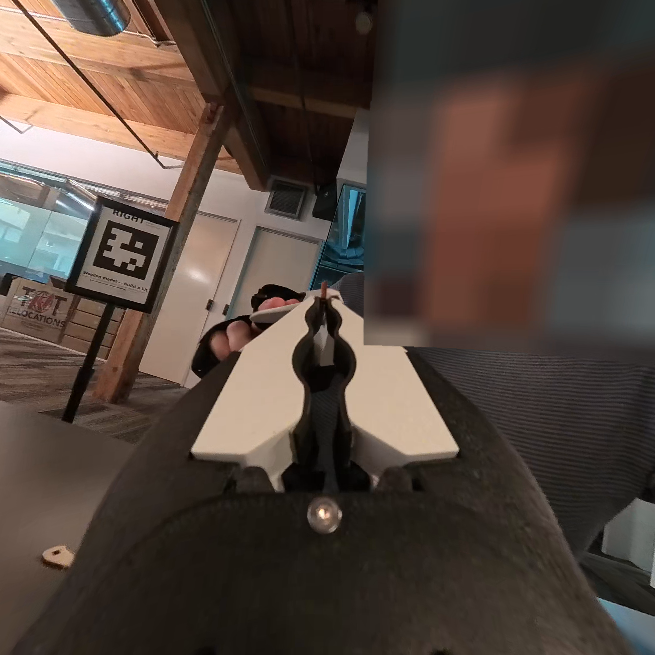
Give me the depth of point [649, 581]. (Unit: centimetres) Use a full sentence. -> Seen from the camera, point [649, 581] lies at a depth of 232.5 cm.
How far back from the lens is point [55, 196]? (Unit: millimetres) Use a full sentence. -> Point [55, 196] has a depth from the camera of 4166 mm.
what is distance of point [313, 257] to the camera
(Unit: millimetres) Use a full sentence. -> Point [313, 257] appears at a camera distance of 3703 mm.
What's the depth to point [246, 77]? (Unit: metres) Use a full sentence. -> Along the camera's viewing axis, point [246, 77] is 2.563 m out.
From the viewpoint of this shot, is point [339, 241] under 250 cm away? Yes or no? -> No.
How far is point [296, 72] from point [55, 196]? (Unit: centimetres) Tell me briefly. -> Straight-line distance, point [296, 72] to point [55, 196]: 422.5 cm.
